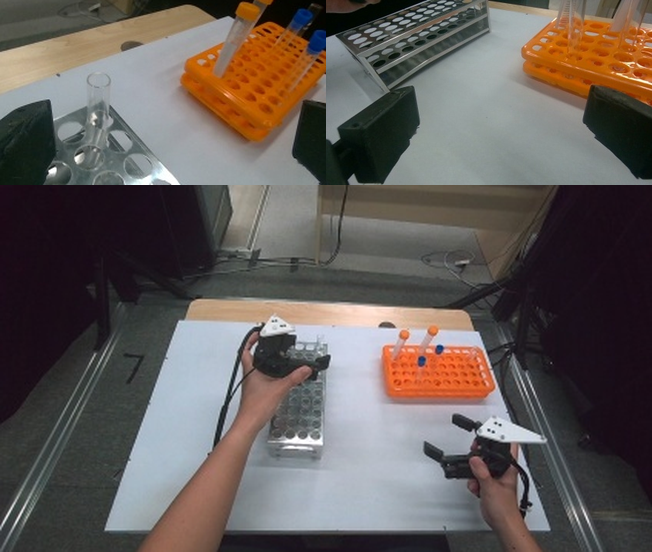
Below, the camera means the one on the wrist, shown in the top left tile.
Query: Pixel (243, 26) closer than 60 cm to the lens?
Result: Yes
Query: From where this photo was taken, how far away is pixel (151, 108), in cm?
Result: 30.5 cm
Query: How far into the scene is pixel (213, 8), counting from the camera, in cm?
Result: 130.7 cm
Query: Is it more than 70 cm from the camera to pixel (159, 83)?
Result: No
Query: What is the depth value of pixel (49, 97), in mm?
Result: 278 mm
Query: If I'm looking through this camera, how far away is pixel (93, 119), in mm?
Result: 178 mm
